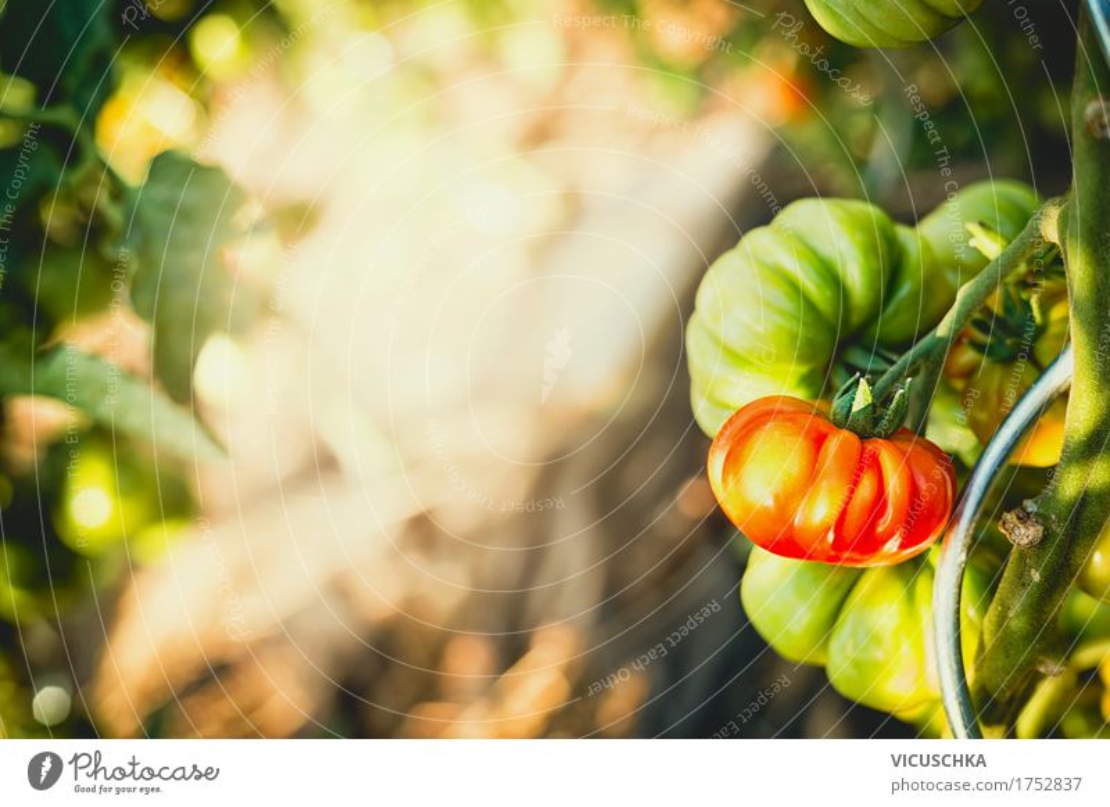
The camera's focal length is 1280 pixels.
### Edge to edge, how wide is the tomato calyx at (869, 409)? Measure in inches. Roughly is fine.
1 inch

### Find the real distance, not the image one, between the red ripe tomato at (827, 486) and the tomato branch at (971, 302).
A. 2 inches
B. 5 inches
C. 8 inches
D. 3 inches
D.

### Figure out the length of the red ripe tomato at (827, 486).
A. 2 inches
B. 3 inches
B.

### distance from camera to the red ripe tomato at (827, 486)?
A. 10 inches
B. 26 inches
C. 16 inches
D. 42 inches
C.

